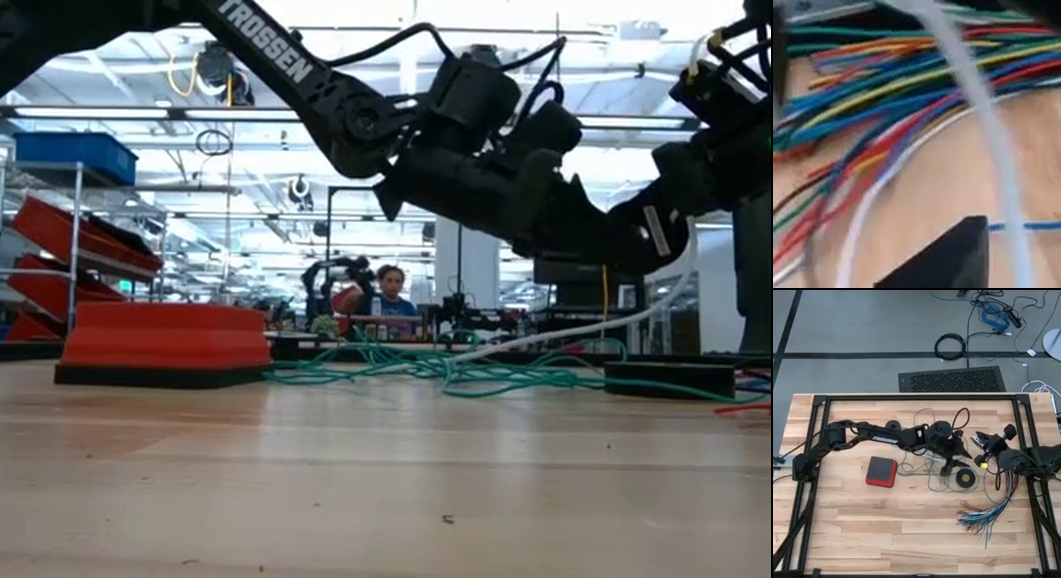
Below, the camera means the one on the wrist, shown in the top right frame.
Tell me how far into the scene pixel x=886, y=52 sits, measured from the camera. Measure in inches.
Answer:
I'd estimate 12.2 inches.
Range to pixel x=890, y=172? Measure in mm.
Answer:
Close to 256 millimetres.
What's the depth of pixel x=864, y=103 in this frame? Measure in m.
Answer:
Looks like 0.286 metres.
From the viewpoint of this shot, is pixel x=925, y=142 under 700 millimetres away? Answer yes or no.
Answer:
yes
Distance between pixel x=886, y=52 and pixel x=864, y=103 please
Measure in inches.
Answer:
They're about 1.6 inches apart.
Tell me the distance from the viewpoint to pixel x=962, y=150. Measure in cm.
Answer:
About 26.6 centimetres.
